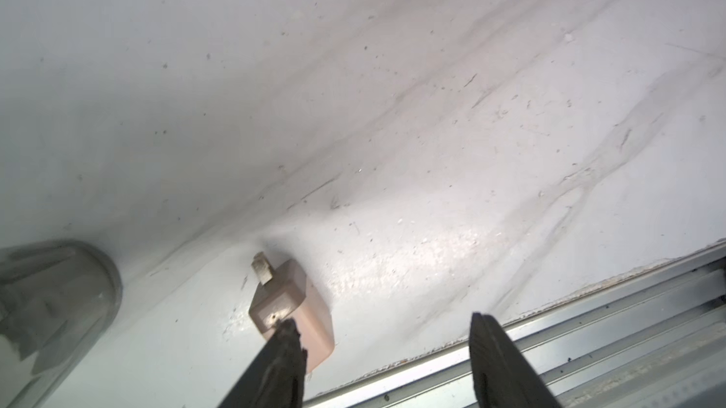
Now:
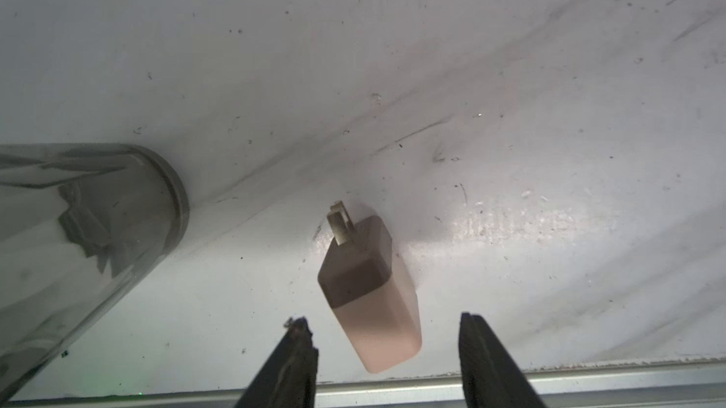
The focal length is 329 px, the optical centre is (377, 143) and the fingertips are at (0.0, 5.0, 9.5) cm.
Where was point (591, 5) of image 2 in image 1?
[420, 90]
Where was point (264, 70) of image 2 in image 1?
[187, 160]
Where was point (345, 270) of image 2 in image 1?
[270, 302]
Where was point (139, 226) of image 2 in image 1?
[81, 309]
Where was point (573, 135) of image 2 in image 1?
[423, 175]
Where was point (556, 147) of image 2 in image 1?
[414, 185]
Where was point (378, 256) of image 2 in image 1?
[296, 287]
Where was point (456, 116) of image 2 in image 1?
[343, 173]
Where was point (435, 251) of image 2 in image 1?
[342, 277]
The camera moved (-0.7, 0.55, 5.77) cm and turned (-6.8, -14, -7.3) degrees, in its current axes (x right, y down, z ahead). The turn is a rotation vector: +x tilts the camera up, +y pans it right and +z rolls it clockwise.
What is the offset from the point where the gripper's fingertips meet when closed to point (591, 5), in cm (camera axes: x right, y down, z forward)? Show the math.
Same point in image 1: (420, 90)
Lens distortion: small
Corrected for the turn = (420, 90) rotated by (6.8, 14, 7.3) degrees = (518, 56)
Shift in x = 518 - 591 = -73 px
Pixels from centre = 518 - 377 = 141 px
Depth = (focal length * move right - pixels from centre * move ahead) / shift = (329 * (-0.7) - 141 * 5.77) / (-73) = (-230.3 - 813.57) / (-73) = -1043.87 / (-73) = 14.3 cm
Right of the camera: about 9.3 cm
Down from the camera: about -5.6 cm
Offset = (right, down, depth) - fingertips = (9.3, -5.6, 14.3) - (0.0, 5.0, 9.5) = (9.3, -10.6, 4.8) cm
Between the fingers? no
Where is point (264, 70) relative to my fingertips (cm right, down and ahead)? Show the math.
Same point in image 1: (187, 160)
Lens distortion: small, but non-square pixels can throw off triangulation
Estimated depth: about 15.0 cm
Right of the camera: about -5.2 cm
Down from the camera: about -3.1 cm
Offset = (right, down, depth) - fingertips = (-5.2, -3.1, 15.0) - (0.0, 5.0, 9.5) = (-5.2, -8.1, 5.5) cm
Between the fingers? no
